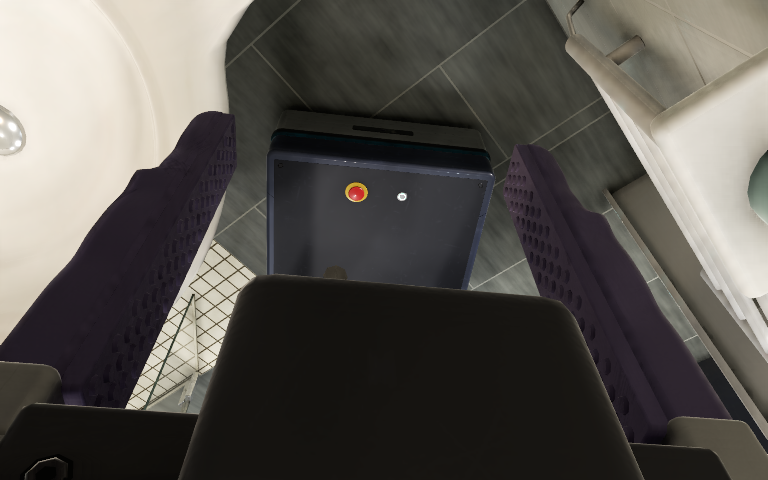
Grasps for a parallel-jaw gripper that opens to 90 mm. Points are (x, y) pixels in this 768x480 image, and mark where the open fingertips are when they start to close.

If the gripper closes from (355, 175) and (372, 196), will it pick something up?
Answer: No

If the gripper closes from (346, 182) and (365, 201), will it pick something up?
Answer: Yes

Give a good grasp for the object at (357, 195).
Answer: [[342, 191], [369, 192]]

